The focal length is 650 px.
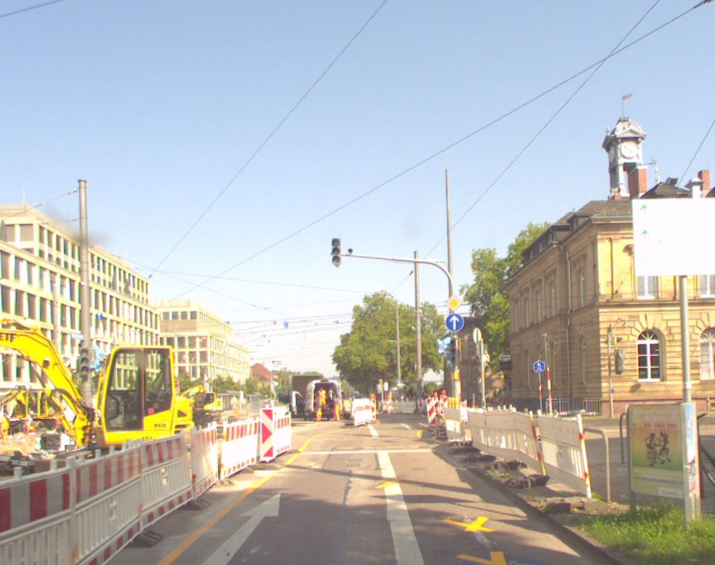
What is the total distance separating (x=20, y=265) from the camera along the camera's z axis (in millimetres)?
76068

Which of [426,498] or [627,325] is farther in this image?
[627,325]

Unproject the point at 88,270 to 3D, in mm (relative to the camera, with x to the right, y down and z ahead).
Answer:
(-8662, -320, 21237)

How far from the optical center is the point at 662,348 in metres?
34.2

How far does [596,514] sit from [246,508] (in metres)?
4.44

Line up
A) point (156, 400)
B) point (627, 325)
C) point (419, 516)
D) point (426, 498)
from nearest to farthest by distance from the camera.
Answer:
1. point (419, 516)
2. point (426, 498)
3. point (156, 400)
4. point (627, 325)

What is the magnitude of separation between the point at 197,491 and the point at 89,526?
412 centimetres

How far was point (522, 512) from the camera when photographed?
774 centimetres

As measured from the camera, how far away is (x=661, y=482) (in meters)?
5.91

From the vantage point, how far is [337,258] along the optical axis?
69.1 ft

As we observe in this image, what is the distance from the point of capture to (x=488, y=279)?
75.6 m

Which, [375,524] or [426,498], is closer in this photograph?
[375,524]

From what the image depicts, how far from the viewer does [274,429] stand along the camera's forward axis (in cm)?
1337

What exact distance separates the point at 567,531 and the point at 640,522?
81 cm

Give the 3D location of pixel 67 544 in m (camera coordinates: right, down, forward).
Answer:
(-2.04, 1.80, 4.31)

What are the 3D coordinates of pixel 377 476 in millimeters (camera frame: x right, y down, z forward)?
(354, 3486, 11405)

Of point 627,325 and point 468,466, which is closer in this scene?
point 468,466

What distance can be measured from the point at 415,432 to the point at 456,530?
17.3 meters

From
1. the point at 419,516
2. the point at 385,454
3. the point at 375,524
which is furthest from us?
the point at 385,454

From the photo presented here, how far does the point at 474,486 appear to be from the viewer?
9.77m

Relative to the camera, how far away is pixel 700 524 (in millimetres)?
5528

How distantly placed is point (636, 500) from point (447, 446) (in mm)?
11072

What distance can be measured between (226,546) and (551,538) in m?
3.37
